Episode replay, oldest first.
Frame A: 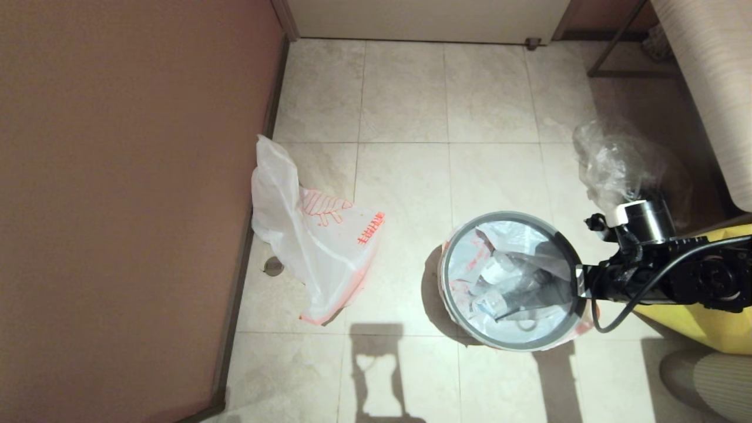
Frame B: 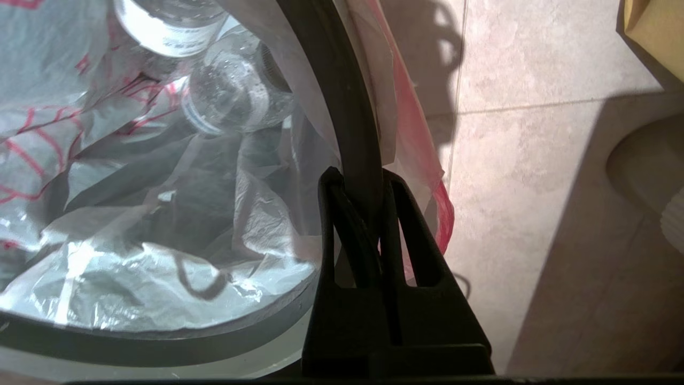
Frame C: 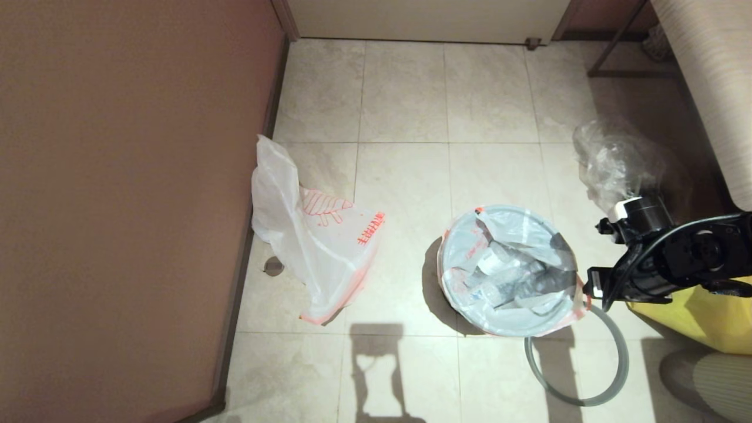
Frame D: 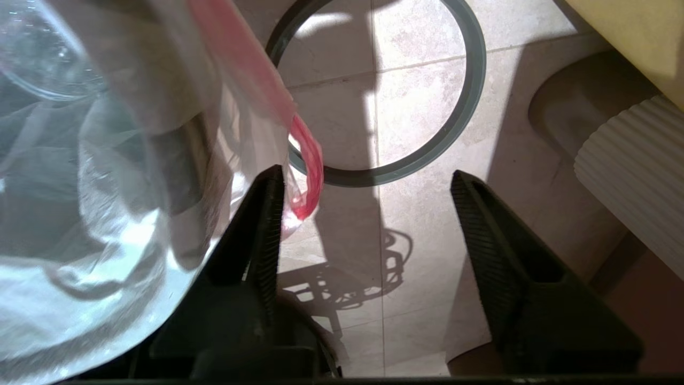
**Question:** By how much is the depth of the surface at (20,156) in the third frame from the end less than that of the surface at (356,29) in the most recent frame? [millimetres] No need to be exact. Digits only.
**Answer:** 138

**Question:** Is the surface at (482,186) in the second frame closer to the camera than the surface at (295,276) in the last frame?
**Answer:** yes

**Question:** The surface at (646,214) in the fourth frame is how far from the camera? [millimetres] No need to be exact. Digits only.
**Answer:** 326

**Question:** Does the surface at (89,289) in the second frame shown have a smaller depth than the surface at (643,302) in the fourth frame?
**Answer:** yes

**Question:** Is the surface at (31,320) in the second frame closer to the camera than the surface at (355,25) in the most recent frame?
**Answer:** yes

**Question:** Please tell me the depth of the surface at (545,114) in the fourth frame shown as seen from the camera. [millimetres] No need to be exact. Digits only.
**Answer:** 434

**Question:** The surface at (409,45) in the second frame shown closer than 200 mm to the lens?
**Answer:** no

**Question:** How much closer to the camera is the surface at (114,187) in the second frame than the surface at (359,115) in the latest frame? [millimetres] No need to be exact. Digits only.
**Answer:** 195

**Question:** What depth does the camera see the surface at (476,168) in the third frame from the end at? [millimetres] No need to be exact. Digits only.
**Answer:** 458

